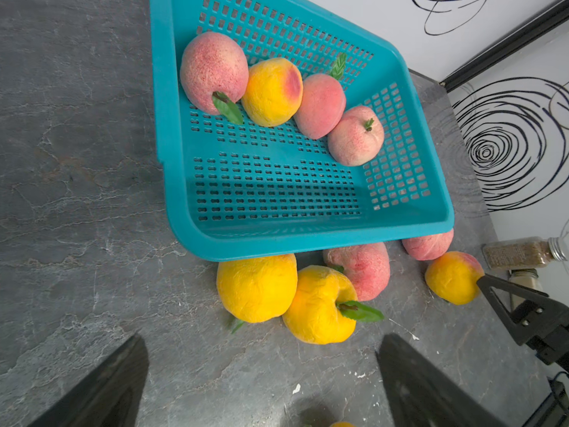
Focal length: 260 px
In the pointing direction, the distance still to close between the jaws and the turquoise basket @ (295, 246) is 0.095 m.
The left/right displacement of the turquoise basket relative to the tool tip is 0.024 m to the right.
